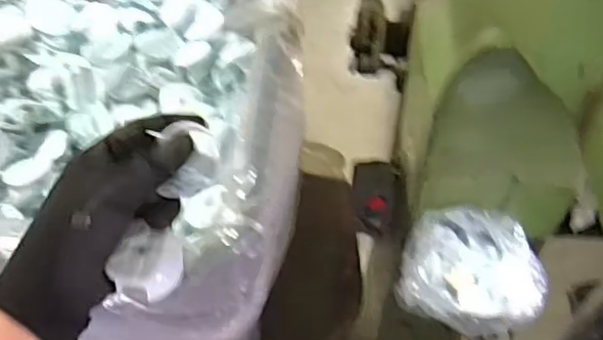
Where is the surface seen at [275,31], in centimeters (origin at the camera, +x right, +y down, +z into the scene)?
(-2.7, -14.5, 63.6)

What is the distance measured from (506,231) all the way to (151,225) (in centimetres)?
37.3

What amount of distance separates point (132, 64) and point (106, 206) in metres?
0.391

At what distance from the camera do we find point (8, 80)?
0.681m

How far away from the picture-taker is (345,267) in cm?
91.1

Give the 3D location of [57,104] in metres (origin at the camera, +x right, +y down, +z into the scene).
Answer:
(-0.273, -0.073, 0.682)

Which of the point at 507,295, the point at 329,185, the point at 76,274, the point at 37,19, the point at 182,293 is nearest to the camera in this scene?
the point at 76,274

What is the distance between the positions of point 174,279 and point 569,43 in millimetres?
259

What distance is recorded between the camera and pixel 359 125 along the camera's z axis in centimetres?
249.5

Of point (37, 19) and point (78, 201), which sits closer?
point (78, 201)

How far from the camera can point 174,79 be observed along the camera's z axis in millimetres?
686

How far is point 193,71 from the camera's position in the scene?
2.259 feet

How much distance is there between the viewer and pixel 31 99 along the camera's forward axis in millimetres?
682

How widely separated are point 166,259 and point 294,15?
1.232 feet

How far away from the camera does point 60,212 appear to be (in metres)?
0.337

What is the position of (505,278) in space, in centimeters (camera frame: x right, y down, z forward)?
(20.2, 10.7, 60.8)

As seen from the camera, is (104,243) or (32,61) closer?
(104,243)

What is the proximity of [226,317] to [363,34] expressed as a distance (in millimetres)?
366

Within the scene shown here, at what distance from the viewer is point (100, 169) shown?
1.159ft

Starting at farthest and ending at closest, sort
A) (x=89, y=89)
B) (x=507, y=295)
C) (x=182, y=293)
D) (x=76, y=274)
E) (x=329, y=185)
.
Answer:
(x=329, y=185), (x=89, y=89), (x=507, y=295), (x=182, y=293), (x=76, y=274)

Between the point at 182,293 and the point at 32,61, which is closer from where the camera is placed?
the point at 182,293

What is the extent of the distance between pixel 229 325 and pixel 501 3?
0.365 metres

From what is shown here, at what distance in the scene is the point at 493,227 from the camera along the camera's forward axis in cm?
60.9
